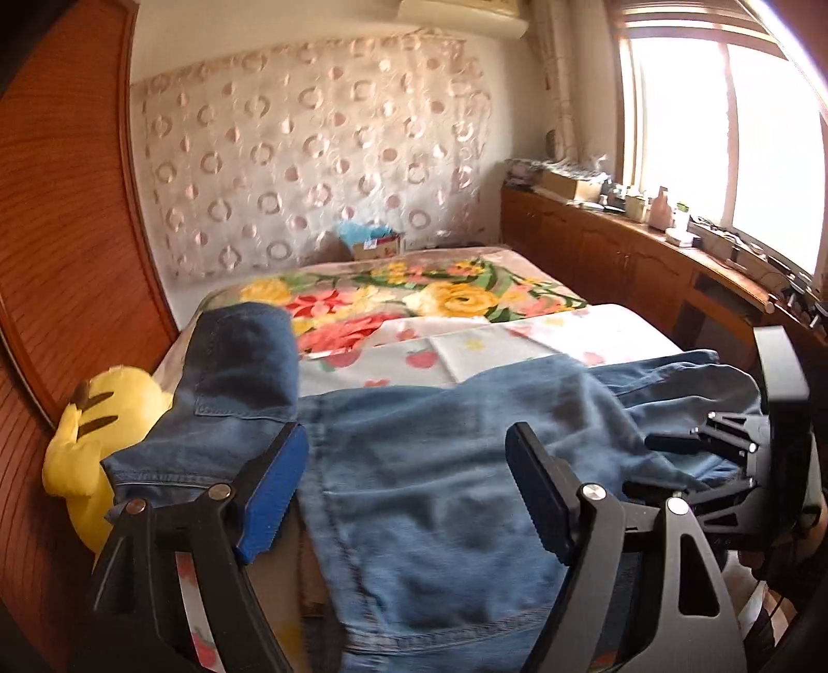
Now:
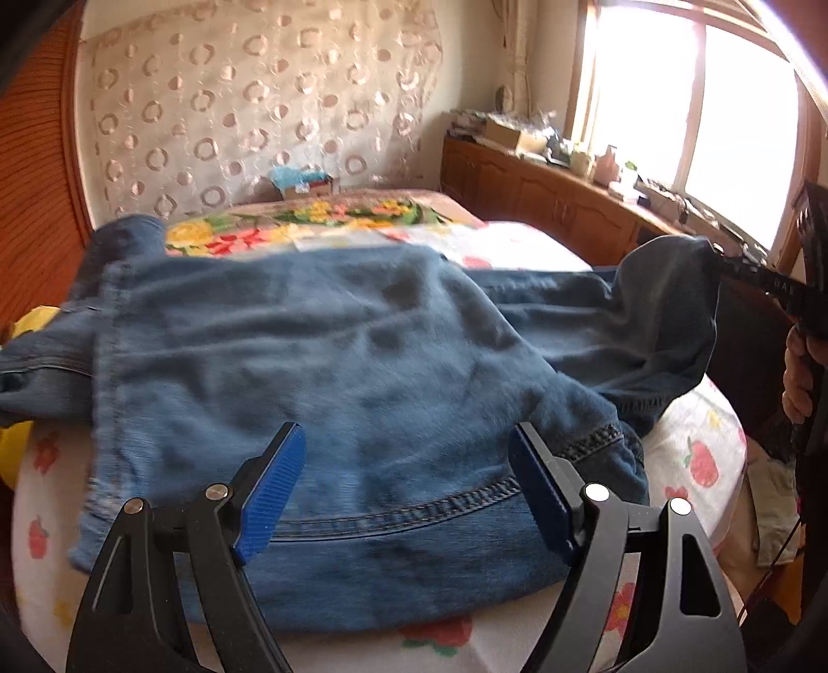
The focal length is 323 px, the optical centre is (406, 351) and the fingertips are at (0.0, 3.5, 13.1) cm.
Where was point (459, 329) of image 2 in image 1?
[607, 439]
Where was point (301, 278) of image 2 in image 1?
[489, 405]
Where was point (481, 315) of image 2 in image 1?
[620, 424]
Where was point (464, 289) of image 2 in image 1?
[607, 402]
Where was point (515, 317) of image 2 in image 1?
[636, 416]
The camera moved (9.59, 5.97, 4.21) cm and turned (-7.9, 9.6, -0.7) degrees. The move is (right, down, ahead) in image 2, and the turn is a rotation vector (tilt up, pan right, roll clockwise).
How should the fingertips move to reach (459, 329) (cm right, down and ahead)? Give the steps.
Same point in image 1: (607, 439)
Lens distortion: too large to triangulate
Estimated depth ~ 21.6 cm
Right of the camera = (x - centre x) * depth / focal length = (459 - 406) * 21.6 / 323 = 3.5 cm
Down from the camera = (y - centre y) * depth / focal length = (329 - 351) * 21.6 / 323 = -1.5 cm
From the fingertips = (right, down, depth) - fingertips = (3.5, -1.5, 21.6) - (0.0, 3.5, 13.1) = (3.5, -5.0, 8.5) cm
If I closed now, would that point be between the fingertips? no
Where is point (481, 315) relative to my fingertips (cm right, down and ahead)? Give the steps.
Same point in image 1: (620, 424)
Lens distortion: too large to triangulate
Estimated depth ~ 22.4 cm
Right of the camera = (x - centre x) * depth / focal length = (481 - 406) * 22.4 / 323 = 5.2 cm
Down from the camera = (y - centre y) * depth / focal length = (315 - 351) * 22.4 / 323 = -2.5 cm
From the fingertips = (right, down, depth) - fingertips = (5.2, -2.5, 22.4) - (0.0, 3.5, 13.1) = (5.2, -6.0, 9.3) cm
If I closed now, would that point be between the fingertips? no
